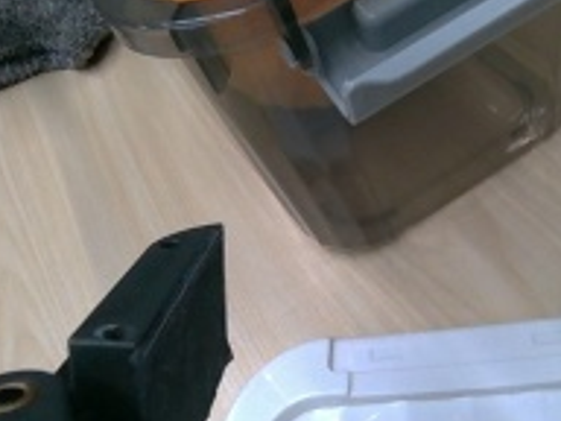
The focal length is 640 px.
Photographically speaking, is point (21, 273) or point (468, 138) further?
point (21, 273)

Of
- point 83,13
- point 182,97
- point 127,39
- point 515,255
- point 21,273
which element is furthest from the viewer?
point 83,13

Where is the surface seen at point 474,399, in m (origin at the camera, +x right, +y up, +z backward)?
(0.063, -0.061, -0.200)

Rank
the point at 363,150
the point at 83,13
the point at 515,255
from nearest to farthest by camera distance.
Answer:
the point at 363,150 → the point at 515,255 → the point at 83,13

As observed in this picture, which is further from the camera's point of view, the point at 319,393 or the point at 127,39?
the point at 319,393

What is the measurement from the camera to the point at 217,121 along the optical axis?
33.6 centimetres

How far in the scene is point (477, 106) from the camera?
215 mm

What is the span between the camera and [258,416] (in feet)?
0.687

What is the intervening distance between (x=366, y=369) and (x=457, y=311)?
0.040m

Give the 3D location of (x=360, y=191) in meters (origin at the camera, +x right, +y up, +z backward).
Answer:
(0.028, 0.007, -0.220)

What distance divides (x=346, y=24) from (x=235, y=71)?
31mm

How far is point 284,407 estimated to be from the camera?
207 mm

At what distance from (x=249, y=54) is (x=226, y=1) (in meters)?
0.018

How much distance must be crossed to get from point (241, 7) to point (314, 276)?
0.131 metres

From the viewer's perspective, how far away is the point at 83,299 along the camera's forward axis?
290 millimetres

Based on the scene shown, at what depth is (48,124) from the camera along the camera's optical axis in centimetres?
38.9

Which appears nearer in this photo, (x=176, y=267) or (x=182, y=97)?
(x=176, y=267)

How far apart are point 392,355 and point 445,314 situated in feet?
0.089

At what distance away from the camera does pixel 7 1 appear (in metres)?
0.409

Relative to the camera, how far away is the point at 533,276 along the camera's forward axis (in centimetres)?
21.8

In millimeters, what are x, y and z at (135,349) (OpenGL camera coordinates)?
(-15, -15, -69)

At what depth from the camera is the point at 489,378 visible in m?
0.201

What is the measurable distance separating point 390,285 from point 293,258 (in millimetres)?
44
